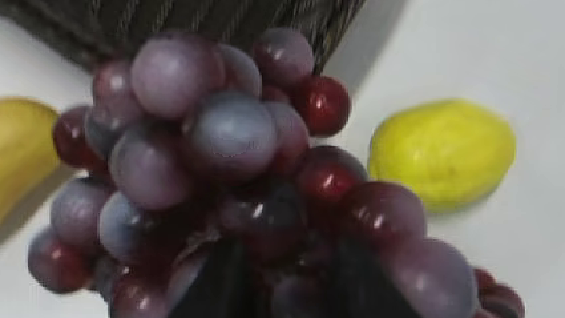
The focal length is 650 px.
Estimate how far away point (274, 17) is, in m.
0.430
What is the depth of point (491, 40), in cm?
43.4
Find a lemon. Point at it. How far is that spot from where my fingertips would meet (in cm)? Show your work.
Where the fingertips would meet: pixel (291, 293), depth ≈ 12.1 cm
Lemon: pixel (450, 148), depth ≈ 38.0 cm
Ahead = object depth − fingertip depth = 38.0 − 12.1 = 25.9 cm
Right of the fingertips ≈ 9.0 cm
Down from the fingertips ≈ -3.0 cm
Straight-line distance = √(ahead² + right² + down²) = √(25.9² + 9.0² + (-3.0)²) = 27.6 cm
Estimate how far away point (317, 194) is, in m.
0.134
